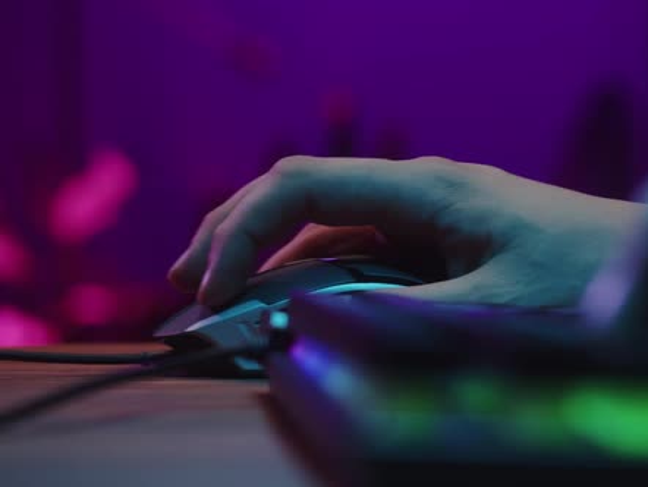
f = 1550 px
Q: Which is nearer to the camera, would you say: the spot at <443, 393> or the computer mouse at <271, 298>?
A: The spot at <443, 393>
Q: How far off is the spot at <477, 219> from whoever took this picture? A rough figure will do.
A: About 68 centimeters
Q: What's the 3D distance the computer mouse at <271, 298> to the spot at <477, 219>? A rough figure will do.
A: About 10 centimeters
Q: What's the depth to the spot at <181, 330>? A rough figure will do.
A: About 68 centimeters
Q: Compute the depth of the spot at <601, 232> in camera coordinates. A rough figure will do.
A: About 68 centimeters
